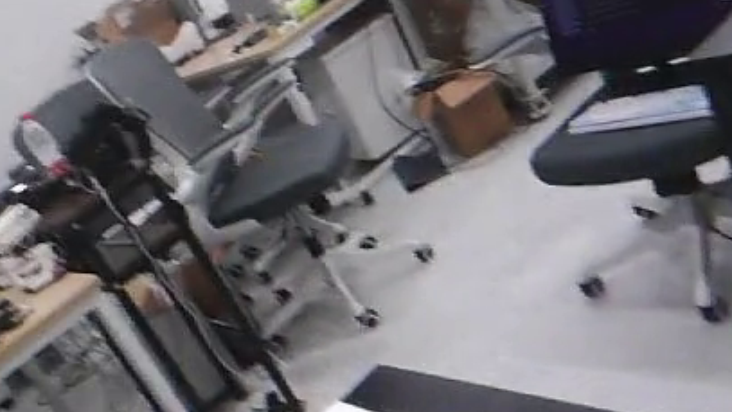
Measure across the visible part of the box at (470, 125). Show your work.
Real size ≈ 28.4 cm
Endpoints: (449, 83), (483, 150)
Apparent size = √((483 − 449)² + (150 − 83)²) = 75 px
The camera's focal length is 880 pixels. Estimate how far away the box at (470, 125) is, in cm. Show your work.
Depth = focal length × real size / apparent size = 880 × 28.4 / 75 = 333.2 cm
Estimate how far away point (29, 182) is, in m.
2.26
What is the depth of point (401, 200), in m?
3.38
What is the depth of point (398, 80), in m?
3.65
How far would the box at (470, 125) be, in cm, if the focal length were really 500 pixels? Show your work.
Depth = focal length × real size / apparent size = 500 × 28.4 / 75 = 189.3 cm
